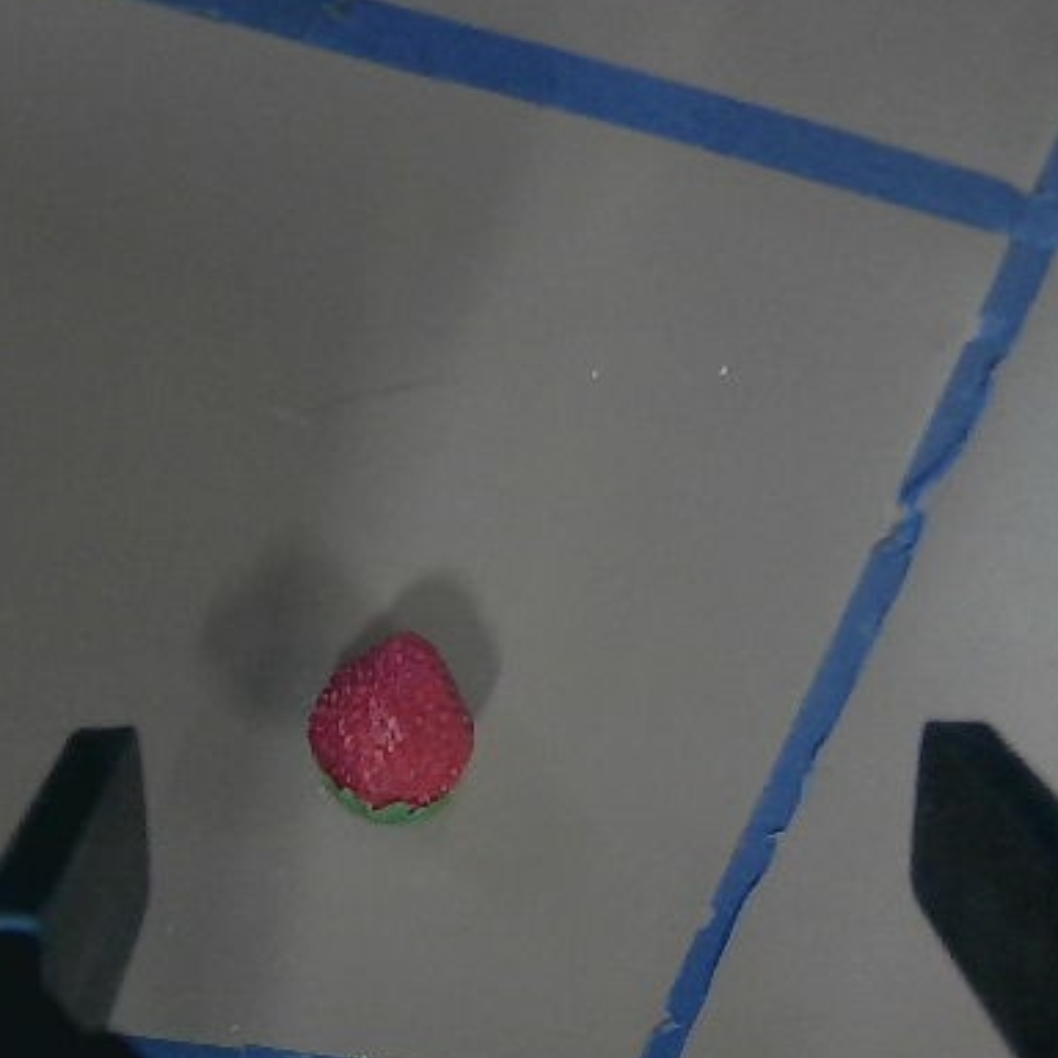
Before the grasp: does the strawberry seen at (389, 728) fit within a 0.062 meters grip aperture? Answer: yes
Depth to the strawberry seen at (389, 728), please. [metres] Answer: The depth is 0.249 meters.
